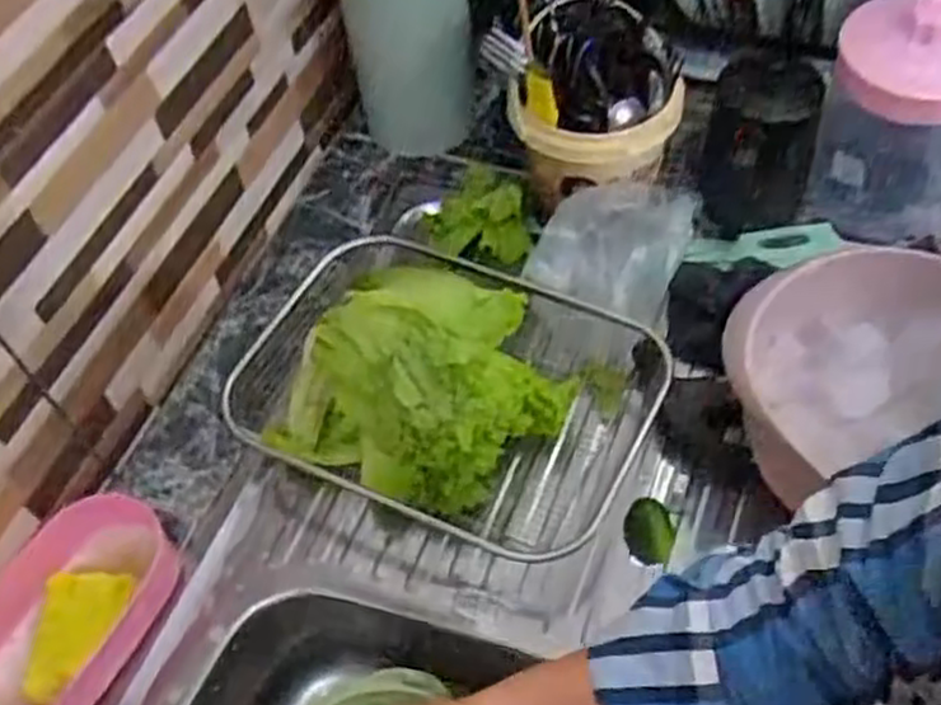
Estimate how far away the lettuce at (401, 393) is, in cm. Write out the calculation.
Opposite edges: (311, 327), (560, 433)
Real span ≈ 19.2 cm
Apparent span = √((560 - 311)² + (433 - 327)²) = 271 px
Focal length ≈ 920 px
Depth = focal length × real span / apparent span = 920 × 19.2 / 271 = 65.2 cm
